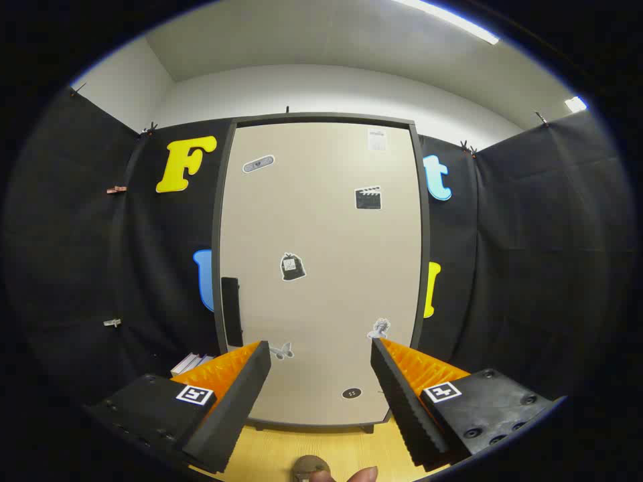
Looking at this photo, what's the depth of the dark bag-shaped sticker near (292, 268)? Answer in mm.
382 mm
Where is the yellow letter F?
It is on the black curtain to the left of the cream panel.
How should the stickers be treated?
Gently, without peeling the edges.
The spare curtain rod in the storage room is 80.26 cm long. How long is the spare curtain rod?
The spare curtain rod is 80.26 cm long.
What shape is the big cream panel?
It is a tall rectangle.
